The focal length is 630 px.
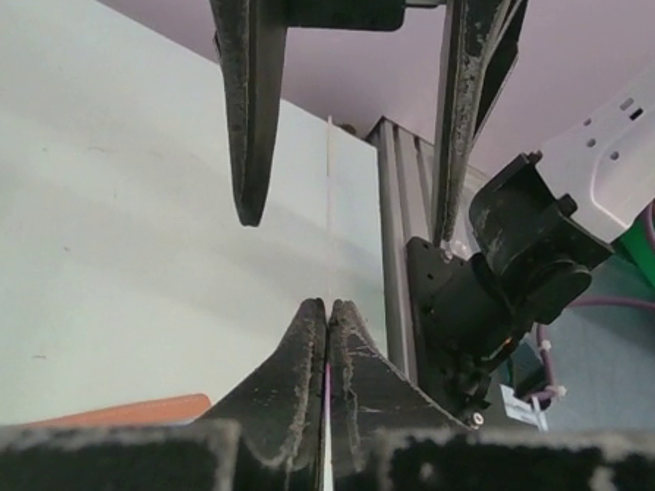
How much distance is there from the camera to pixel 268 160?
0.520 ft

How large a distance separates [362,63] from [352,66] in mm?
12

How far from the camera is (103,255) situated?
37.4 centimetres

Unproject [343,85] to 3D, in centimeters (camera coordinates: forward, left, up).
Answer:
(70.3, -1.8, 17.9)

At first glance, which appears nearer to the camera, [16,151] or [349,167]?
[16,151]

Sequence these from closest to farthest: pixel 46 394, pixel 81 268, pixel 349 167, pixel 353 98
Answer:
pixel 46 394, pixel 81 268, pixel 349 167, pixel 353 98

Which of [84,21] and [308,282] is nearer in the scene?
[308,282]

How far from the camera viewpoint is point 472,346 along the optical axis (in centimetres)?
46.1

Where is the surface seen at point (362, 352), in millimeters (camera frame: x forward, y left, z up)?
(106, -6, -18)

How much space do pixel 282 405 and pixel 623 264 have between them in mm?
813

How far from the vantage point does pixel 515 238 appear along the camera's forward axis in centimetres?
40.8

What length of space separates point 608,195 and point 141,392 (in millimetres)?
292

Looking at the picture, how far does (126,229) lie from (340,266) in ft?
0.55

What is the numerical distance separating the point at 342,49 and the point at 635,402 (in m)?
0.46

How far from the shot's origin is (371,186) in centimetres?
60.4

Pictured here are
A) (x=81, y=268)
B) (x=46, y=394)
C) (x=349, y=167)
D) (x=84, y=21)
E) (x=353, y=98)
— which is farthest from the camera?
(x=353, y=98)

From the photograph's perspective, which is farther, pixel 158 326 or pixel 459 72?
pixel 158 326

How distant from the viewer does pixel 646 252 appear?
0.79 metres

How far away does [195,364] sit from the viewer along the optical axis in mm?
356

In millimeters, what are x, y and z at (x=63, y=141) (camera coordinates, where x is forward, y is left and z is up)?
(423, 177, 70)

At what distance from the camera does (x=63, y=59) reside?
0.48 meters

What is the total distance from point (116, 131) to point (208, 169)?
0.237ft

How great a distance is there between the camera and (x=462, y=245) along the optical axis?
0.60m
